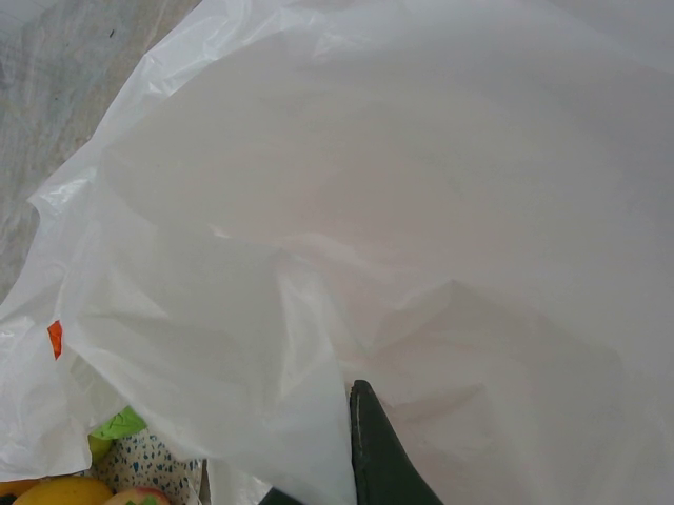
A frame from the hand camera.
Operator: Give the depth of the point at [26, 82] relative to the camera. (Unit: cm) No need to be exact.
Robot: 57 cm
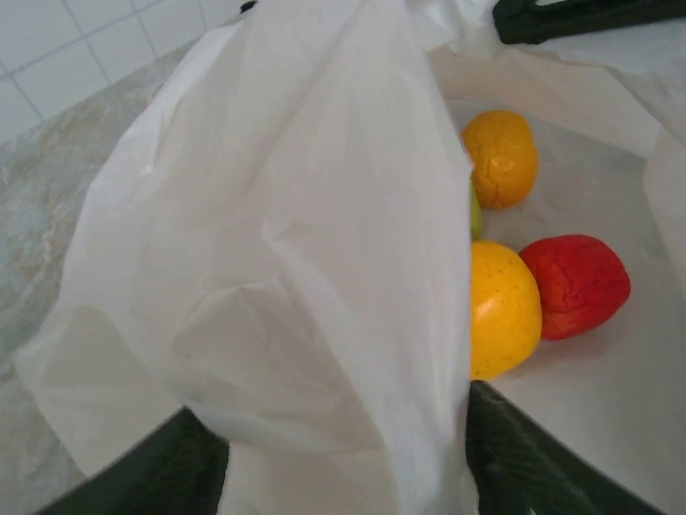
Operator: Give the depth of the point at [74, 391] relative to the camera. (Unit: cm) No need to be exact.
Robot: 26 cm
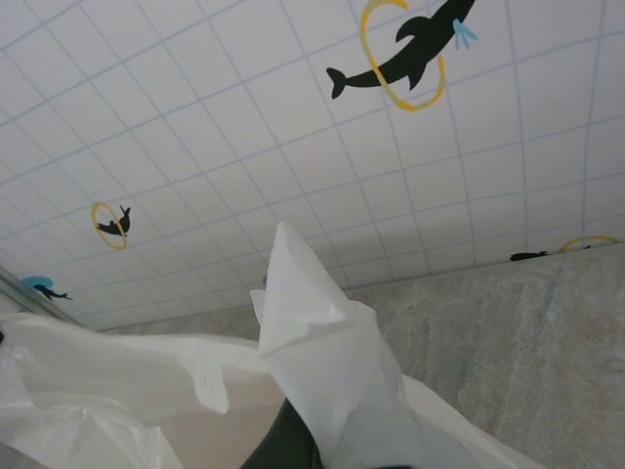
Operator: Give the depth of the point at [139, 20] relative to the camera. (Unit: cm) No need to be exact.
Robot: 42 cm
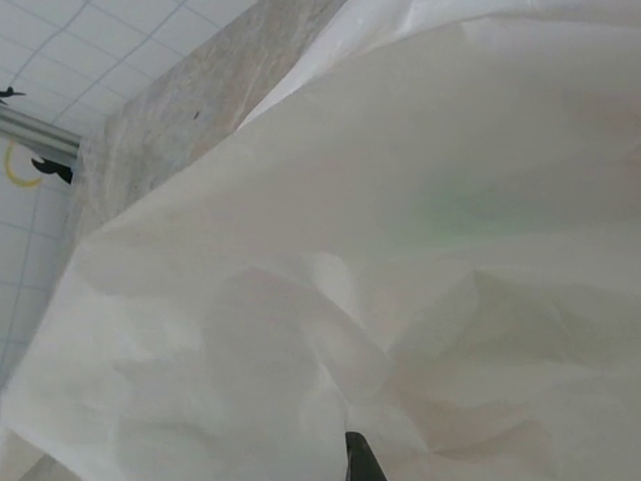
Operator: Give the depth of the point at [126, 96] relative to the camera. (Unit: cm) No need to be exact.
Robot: 76 cm
